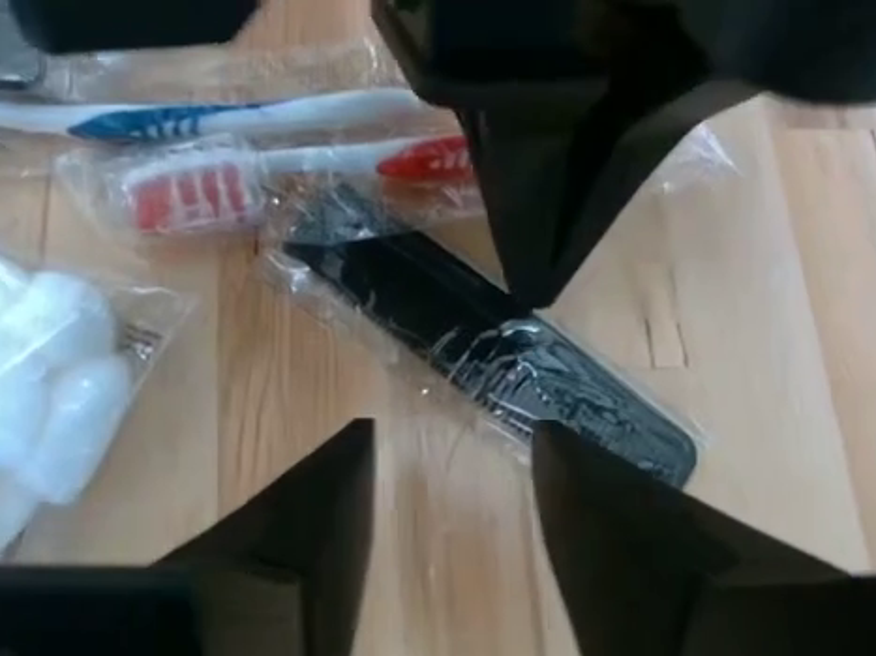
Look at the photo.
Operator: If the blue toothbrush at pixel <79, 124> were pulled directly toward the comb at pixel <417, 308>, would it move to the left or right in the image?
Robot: Right
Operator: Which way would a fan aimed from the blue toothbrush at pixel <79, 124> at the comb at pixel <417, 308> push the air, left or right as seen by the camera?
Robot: Right
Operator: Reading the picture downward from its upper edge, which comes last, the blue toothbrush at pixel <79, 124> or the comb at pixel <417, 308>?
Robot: The comb
